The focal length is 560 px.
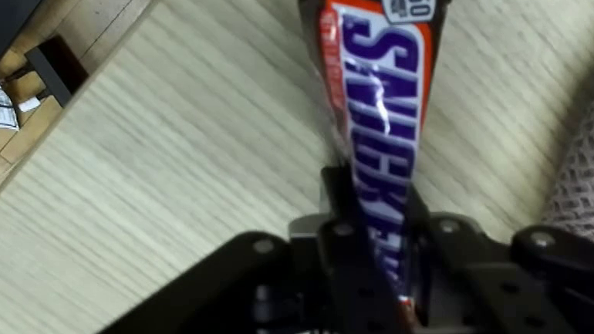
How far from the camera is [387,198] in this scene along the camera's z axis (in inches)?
5.62

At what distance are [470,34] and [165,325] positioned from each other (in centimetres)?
11.4

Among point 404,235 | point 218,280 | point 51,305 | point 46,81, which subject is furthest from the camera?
point 46,81

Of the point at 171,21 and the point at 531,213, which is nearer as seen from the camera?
the point at 171,21

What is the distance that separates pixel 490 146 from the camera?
173 millimetres

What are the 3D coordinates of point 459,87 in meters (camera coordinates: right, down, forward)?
(0.047, -0.023, 0.165)

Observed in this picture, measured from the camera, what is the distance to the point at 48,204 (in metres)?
0.18

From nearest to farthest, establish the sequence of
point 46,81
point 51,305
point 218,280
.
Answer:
point 218,280 → point 51,305 → point 46,81

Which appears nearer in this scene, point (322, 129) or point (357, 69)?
point (357, 69)

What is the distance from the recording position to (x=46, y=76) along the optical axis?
0.86 m

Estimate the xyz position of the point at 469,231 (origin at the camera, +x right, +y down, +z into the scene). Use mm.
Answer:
(38, 14, 128)

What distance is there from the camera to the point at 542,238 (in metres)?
0.12

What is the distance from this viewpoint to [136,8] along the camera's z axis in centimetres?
86.9

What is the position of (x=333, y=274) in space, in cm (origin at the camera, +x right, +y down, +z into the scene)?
(0.7, 2.0, 10.4)

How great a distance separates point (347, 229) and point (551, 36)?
0.282ft

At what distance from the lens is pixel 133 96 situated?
0.545 ft

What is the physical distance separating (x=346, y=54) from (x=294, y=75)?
0.04 metres

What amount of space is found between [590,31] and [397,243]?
80mm

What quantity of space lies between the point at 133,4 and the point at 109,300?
0.76 metres

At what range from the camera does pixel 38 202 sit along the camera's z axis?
0.18 metres

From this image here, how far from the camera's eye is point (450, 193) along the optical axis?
0.590 ft

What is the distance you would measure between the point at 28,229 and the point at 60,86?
0.76 m

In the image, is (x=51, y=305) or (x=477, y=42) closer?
(x=477, y=42)
